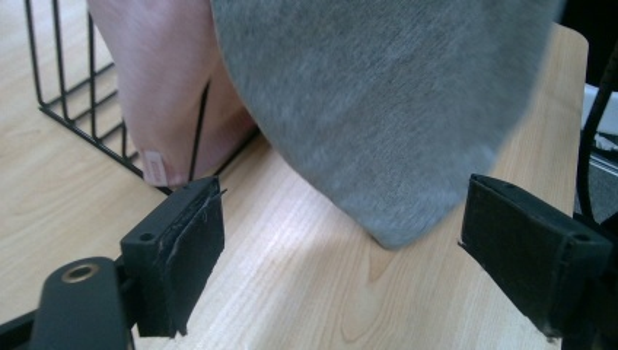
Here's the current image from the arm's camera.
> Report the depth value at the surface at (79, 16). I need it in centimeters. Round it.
~33 cm
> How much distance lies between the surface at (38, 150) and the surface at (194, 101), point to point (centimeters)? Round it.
~16 cm
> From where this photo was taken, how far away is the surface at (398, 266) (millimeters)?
~225 mm
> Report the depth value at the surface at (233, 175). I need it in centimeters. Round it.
~25 cm
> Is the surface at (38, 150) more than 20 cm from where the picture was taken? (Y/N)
Y
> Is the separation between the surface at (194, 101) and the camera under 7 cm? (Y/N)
N
